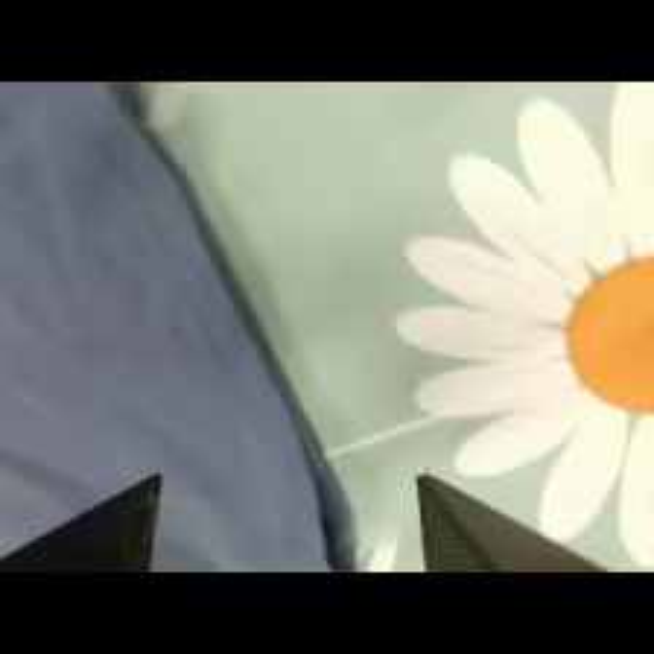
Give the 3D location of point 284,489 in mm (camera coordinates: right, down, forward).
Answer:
(0, 44, 231)

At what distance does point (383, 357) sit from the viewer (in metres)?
0.195

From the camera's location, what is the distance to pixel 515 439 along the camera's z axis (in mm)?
185

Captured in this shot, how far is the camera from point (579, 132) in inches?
6.10

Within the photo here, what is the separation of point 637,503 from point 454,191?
0.095 metres

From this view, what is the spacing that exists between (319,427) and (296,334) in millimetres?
31

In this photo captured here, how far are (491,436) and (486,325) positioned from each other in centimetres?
3.2

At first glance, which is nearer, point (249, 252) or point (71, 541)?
point (71, 541)

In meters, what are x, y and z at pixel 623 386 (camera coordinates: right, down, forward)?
(0.083, 0.006, 0.165)

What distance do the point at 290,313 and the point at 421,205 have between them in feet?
0.176

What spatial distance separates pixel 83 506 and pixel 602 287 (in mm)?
218

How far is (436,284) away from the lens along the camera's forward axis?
18.1 cm

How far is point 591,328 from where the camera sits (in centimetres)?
16.4

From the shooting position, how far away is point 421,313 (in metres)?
0.186

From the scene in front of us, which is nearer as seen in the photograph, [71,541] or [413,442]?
[71,541]

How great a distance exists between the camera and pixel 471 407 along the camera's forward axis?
18.7 centimetres

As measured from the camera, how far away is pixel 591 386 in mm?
169

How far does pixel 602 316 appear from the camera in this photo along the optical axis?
0.161 m

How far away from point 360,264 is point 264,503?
0.314 feet

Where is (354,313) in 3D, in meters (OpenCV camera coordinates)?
(0.021, -0.015, 0.196)
